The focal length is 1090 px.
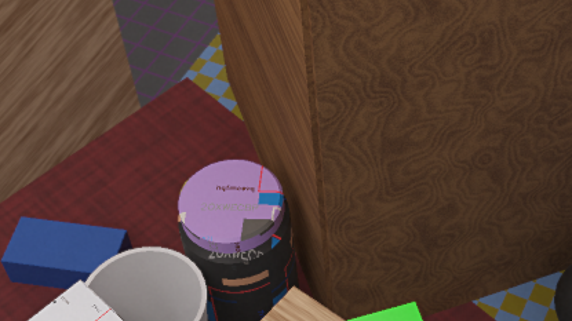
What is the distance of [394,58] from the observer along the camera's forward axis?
0.558 metres

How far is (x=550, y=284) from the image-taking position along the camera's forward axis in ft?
2.543

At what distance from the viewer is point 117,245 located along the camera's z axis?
2.601ft

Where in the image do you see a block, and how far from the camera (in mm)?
(59, 251), 794 mm

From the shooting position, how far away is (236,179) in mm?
693

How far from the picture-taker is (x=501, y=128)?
2.070ft

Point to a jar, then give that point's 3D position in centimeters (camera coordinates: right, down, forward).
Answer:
[237,244], at (-2.9, 5.1, 66.7)

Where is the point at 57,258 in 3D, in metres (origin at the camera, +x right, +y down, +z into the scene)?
(-0.161, 0.069, 0.790)

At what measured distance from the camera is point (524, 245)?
73.8cm

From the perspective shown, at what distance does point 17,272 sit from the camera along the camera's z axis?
2.628 feet

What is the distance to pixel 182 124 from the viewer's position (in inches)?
35.40
